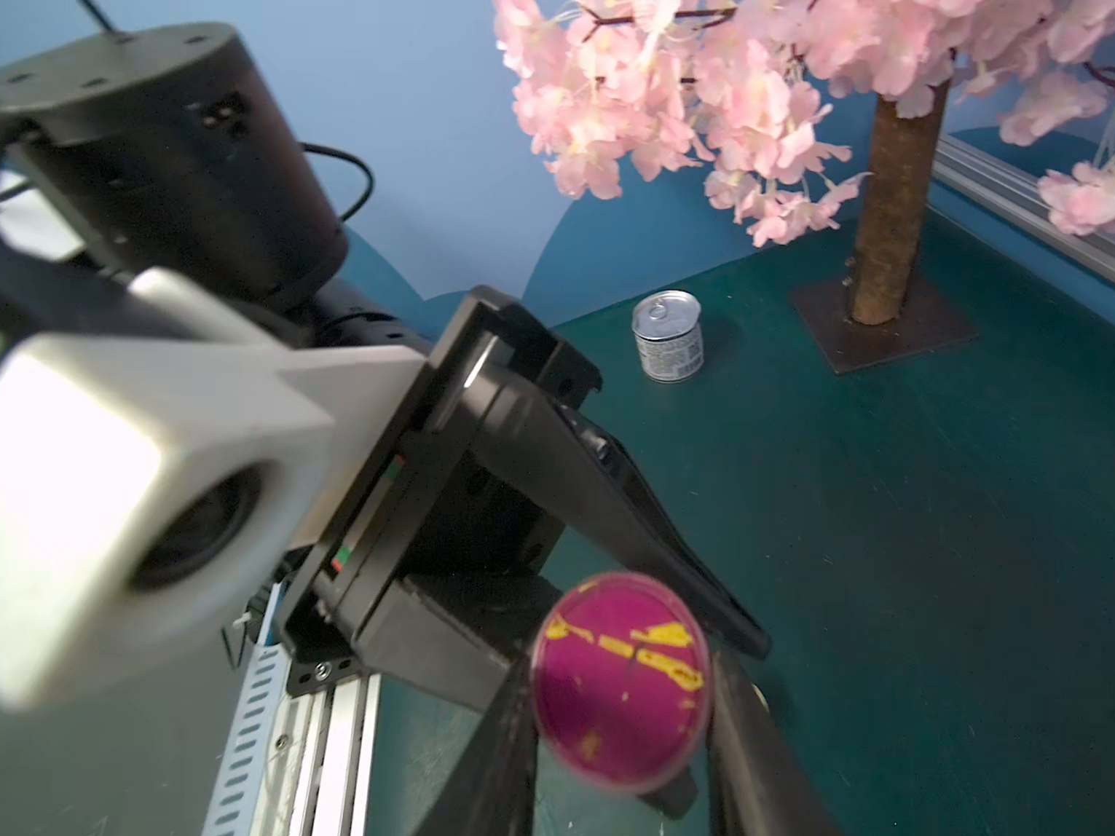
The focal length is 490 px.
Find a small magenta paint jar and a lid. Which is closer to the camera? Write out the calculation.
Small magenta paint jar: at (623, 684), depth ≈ 8.2 cm
Lid: at (667, 314), depth ≈ 53.8 cm
Compare the depths: 8.2 < 53.8
Answer: small magenta paint jar
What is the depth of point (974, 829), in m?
0.273
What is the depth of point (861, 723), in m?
0.315
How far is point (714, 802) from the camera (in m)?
0.086
